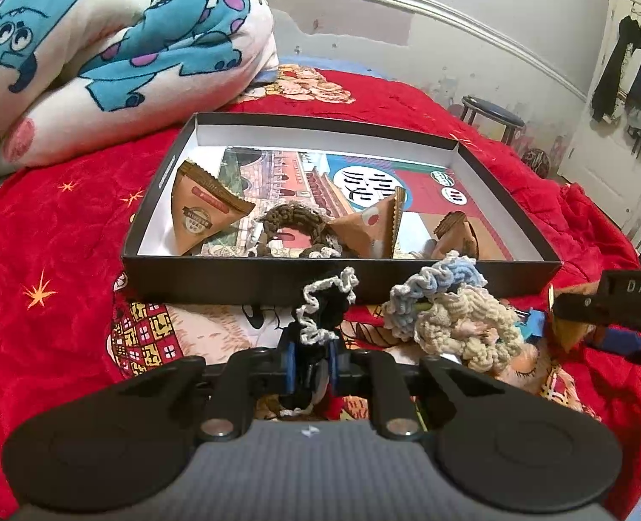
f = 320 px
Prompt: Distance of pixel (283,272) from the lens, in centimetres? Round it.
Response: 17

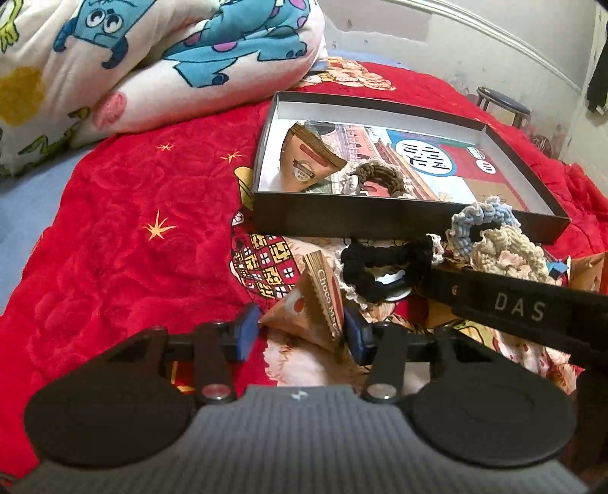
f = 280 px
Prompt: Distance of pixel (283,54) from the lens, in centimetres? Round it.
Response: 35

